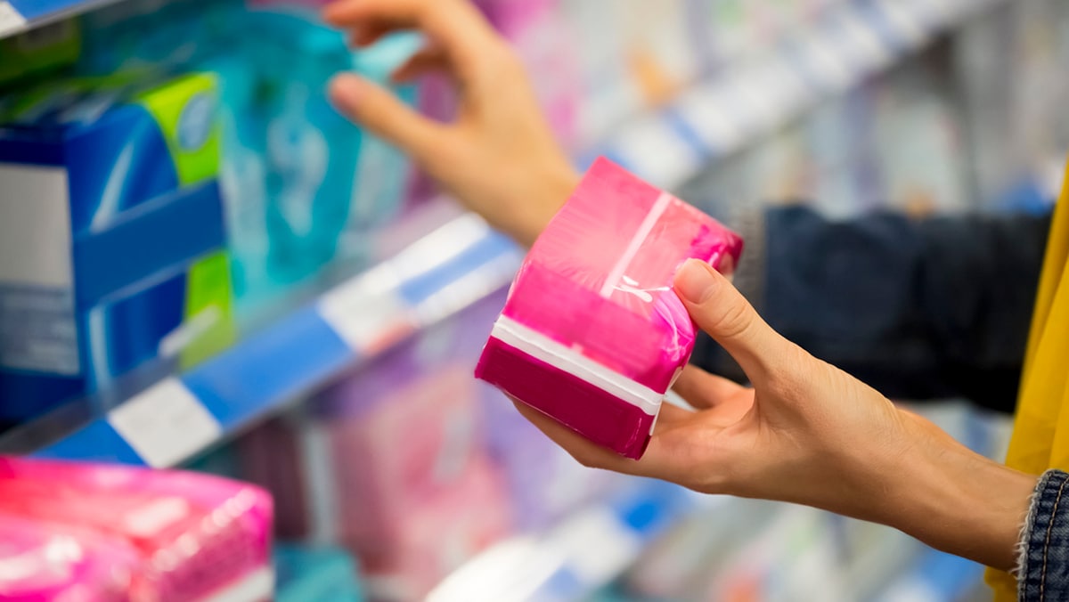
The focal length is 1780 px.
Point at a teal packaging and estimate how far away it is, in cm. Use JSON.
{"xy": [299, 139], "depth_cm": 116.8}
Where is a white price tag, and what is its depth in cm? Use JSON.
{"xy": [165, 424], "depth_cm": 97.3}
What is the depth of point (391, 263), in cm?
121.3
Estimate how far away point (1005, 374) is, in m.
1.262
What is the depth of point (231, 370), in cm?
103.5
